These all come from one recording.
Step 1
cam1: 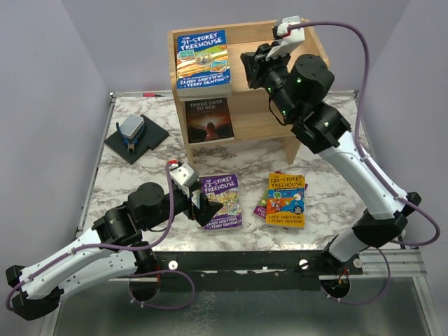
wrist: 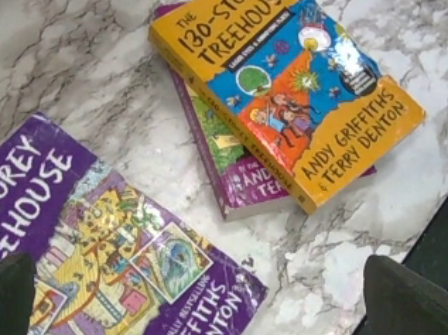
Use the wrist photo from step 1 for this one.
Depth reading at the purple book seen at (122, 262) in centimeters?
34.6 centimeters
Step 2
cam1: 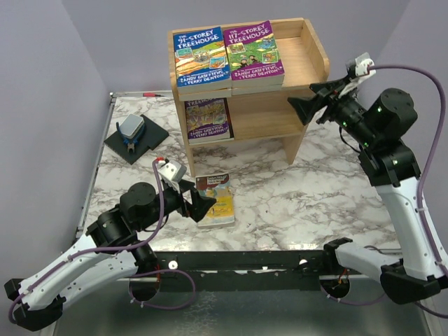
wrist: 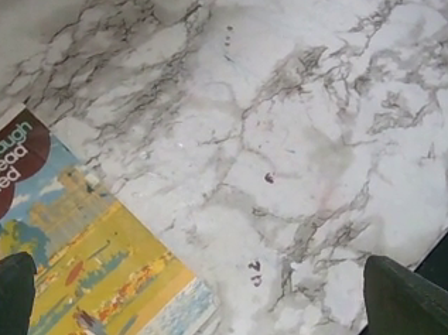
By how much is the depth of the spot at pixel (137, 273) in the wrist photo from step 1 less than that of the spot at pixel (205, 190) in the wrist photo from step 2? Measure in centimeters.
9.6 centimeters
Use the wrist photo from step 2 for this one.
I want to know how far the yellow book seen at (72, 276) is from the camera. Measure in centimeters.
35.3 centimeters
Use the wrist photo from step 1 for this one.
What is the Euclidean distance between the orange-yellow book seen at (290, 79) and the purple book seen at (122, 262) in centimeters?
20.1 centimeters
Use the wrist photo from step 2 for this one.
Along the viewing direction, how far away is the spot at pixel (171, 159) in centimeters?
44.4 centimeters
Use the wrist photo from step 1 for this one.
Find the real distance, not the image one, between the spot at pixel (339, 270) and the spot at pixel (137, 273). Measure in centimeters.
16.9 centimeters
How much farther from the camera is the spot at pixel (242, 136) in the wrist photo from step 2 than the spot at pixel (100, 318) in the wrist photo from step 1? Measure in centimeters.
14.8 centimeters
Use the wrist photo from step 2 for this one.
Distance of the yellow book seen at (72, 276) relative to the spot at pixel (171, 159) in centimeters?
13.1 centimeters
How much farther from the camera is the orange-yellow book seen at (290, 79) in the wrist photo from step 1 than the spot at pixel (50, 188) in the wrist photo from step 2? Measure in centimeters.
7.5 centimeters
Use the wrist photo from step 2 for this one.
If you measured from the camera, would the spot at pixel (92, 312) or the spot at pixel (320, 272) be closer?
the spot at pixel (92, 312)
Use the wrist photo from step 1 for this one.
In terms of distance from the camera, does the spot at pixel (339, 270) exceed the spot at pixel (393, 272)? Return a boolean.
true
